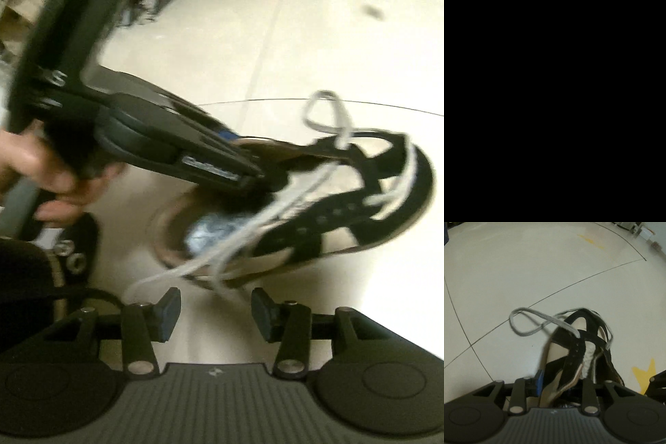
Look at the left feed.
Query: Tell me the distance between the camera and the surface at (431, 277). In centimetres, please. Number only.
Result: 14.8
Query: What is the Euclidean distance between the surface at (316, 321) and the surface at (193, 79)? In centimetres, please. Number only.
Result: 37.2
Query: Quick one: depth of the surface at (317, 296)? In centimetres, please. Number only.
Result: 18.7
